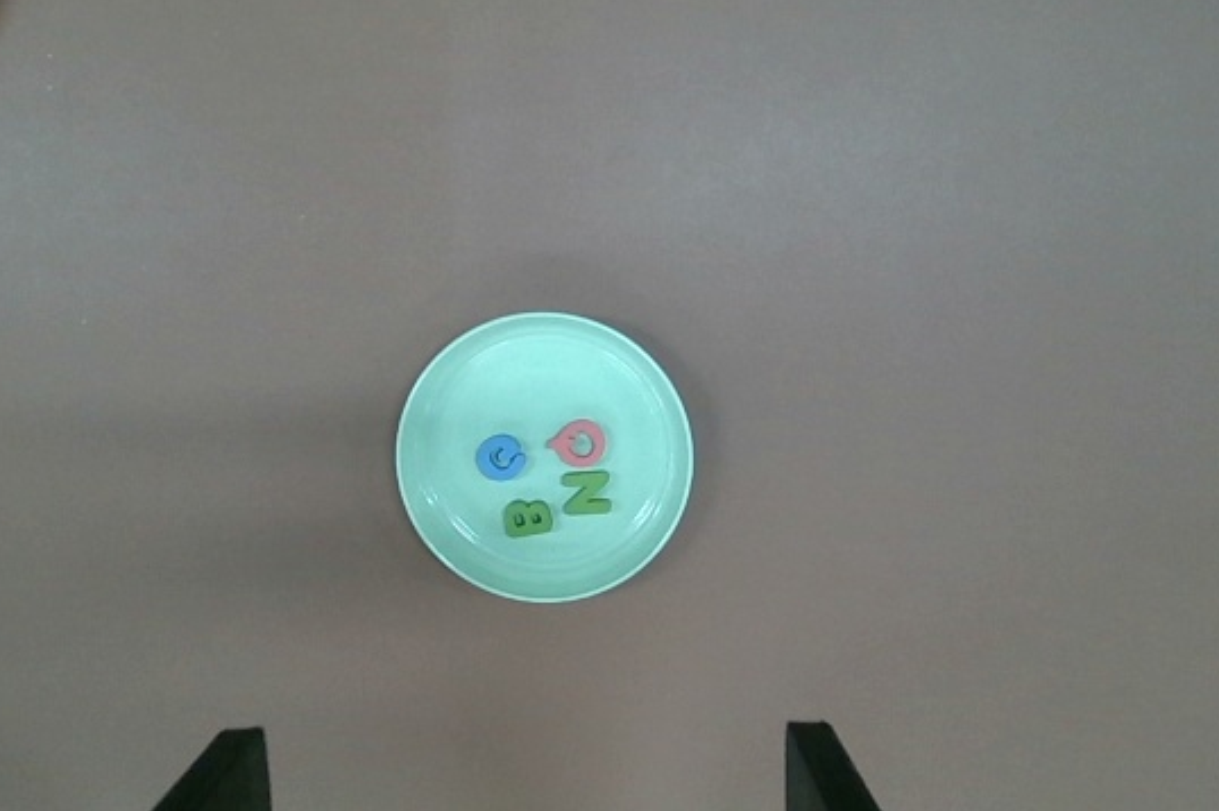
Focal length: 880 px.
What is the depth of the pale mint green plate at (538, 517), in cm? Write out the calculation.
Physical size ≈ 19.8 cm
Edge pixels: (397, 457), (692, 457)
Size in pixels = 692 - 397 = 295 px
Distance from the camera = focal length * physical size / size in pixels = 880 * 19.8 / 295 = 59.1 cm
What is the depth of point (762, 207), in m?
0.577
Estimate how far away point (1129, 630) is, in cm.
61.6
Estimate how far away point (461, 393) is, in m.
0.600
